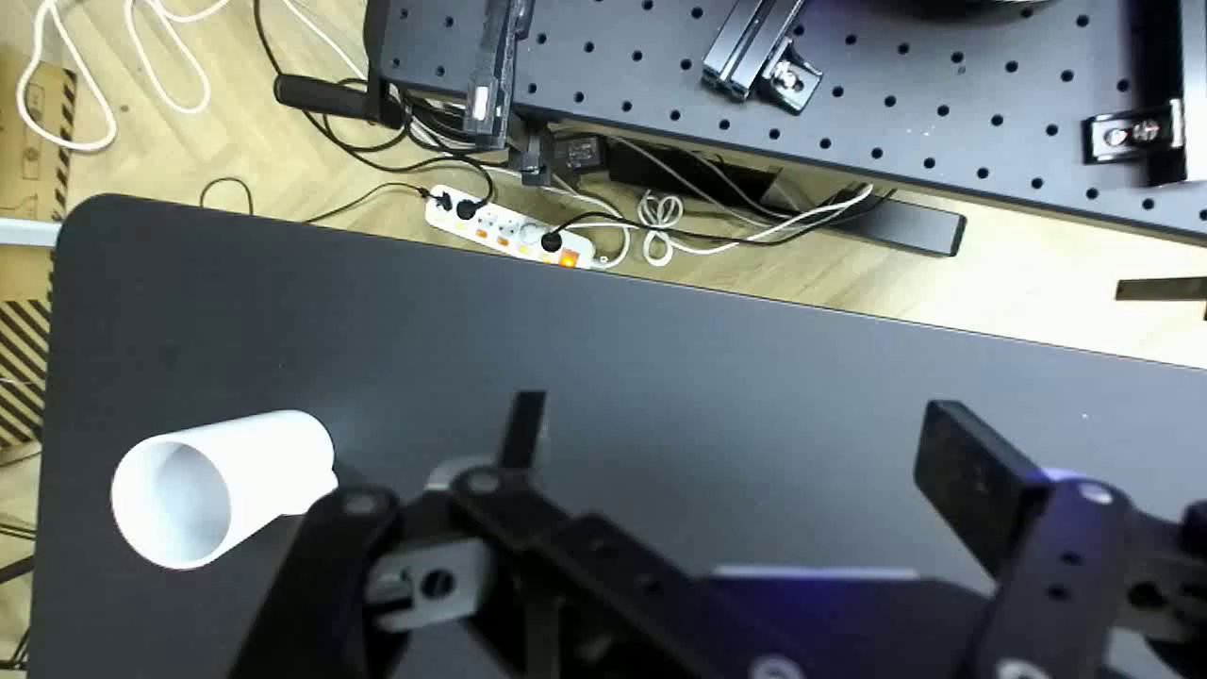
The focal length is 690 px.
> How far is the mug from where the picture was taken?
A. 156.7cm B. 104.1cm C. 45.9cm D. 69.1cm
C. 45.9cm
> How far is the power strip from where the picture was taken?
A. 250.3cm B. 133.3cm
B. 133.3cm
> How far is the perforated black board from where the picture was taken?
A. 46.1cm B. 76.1cm
A. 46.1cm
